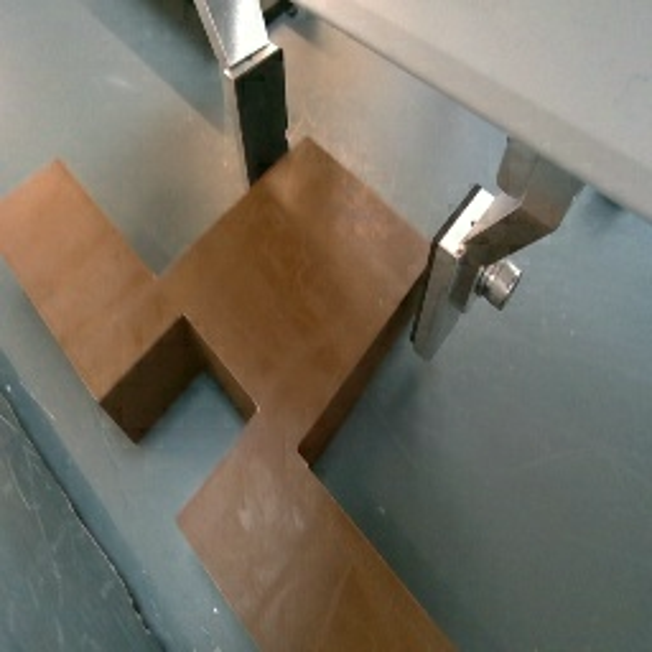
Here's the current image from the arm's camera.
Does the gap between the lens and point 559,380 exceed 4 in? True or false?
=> True.
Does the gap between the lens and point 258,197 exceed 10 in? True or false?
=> False.
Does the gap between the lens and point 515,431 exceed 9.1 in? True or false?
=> False.
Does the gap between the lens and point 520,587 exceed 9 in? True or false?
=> False.
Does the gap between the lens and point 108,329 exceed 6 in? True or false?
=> False.
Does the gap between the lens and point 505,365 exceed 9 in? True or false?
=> False.
